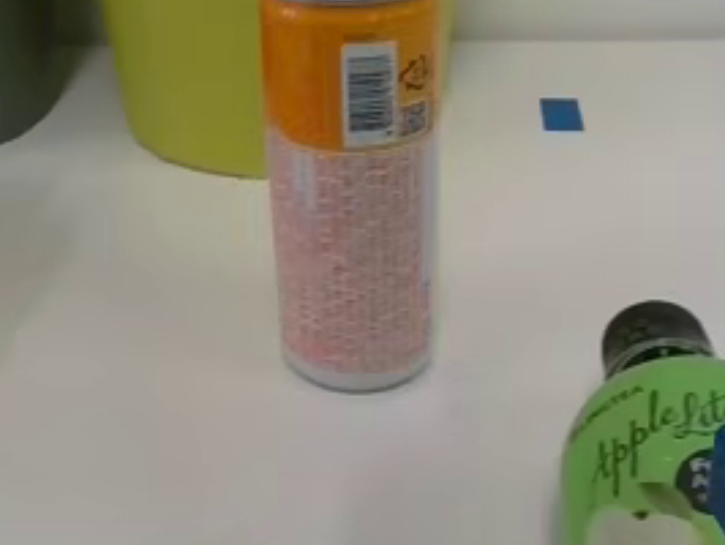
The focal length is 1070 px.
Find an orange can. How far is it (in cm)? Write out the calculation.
Position in the image: (352, 173)
Opposite edges: (268, 168), (434, 168)
Size in the image = 434 - 268 = 166 px
Actual size ≈ 4.9 cm
Depth = focal length × actual size / size in the image = 1070 × 4.9 / 166 = 31.6 cm
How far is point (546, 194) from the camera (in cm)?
45.5
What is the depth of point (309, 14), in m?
0.28
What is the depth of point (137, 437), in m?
0.33
